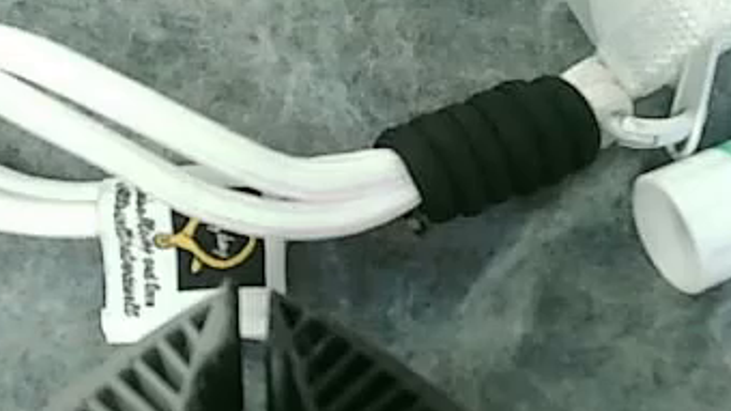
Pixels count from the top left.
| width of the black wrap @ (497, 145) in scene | 0.7 in |
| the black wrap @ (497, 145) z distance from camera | 6.1 in |
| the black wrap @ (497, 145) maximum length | 1.2 in |
